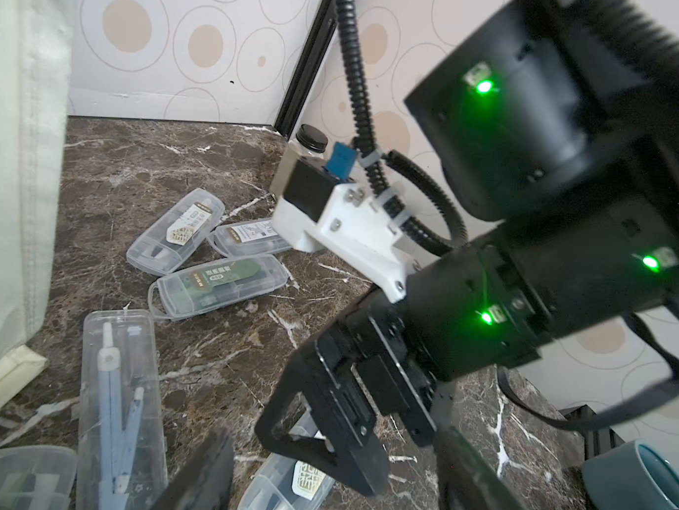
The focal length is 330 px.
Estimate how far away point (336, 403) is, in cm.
13.8
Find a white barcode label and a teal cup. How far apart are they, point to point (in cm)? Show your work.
White barcode label: pixel (182, 229), depth: about 33.6 cm
Teal cup: pixel (634, 484), depth: about 35.2 cm
Offset across the image: about 53.5 cm
Depth offset = 35.2 - 33.6 = 1.6 cm
Total distance = sqrt(offset across the image^2 + depth offset^2) = sqrt(53.5^2 + 1.6^2) = 53.5 cm
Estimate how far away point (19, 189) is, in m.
0.13
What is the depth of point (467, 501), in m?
0.07
